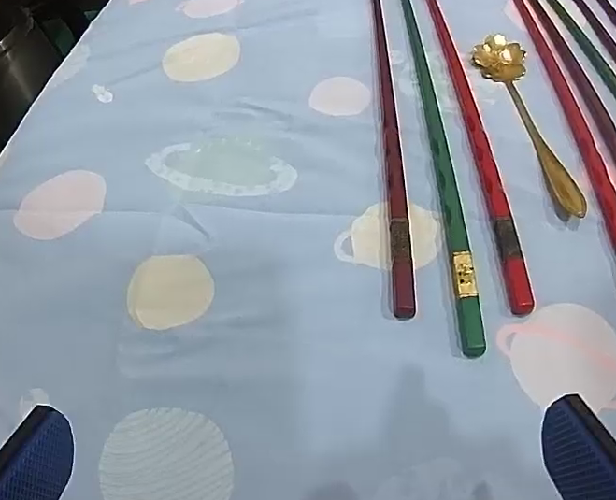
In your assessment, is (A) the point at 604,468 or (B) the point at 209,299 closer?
(A) the point at 604,468

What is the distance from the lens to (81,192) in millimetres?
255

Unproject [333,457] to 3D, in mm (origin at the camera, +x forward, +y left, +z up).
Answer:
(171, -8, -65)

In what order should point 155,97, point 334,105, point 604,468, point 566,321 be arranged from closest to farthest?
point 604,468 → point 566,321 → point 334,105 → point 155,97

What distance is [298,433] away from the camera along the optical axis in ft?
0.582

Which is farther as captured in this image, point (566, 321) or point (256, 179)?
point (256, 179)

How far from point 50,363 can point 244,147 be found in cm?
12.7

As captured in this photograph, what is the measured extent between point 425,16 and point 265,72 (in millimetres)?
100

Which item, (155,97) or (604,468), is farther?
(155,97)

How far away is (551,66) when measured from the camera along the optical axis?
0.262m

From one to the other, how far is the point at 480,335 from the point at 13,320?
183 millimetres

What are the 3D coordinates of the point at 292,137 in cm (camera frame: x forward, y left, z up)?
(25.7, 0.7, 5.1)

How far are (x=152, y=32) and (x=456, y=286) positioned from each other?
9.87 inches

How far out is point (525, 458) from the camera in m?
0.161

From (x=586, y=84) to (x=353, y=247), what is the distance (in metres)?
0.148

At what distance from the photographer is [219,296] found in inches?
8.33

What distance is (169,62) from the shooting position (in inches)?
12.16

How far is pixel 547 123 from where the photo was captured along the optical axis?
24.4 cm

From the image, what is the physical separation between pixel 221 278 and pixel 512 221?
4.45 inches

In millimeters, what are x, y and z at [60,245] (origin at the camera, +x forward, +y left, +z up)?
(237, 109, 2)

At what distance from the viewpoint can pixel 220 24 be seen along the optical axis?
1.069ft

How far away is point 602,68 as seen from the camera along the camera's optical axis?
25.8cm

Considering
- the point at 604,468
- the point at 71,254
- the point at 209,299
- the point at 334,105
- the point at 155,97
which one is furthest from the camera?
the point at 155,97
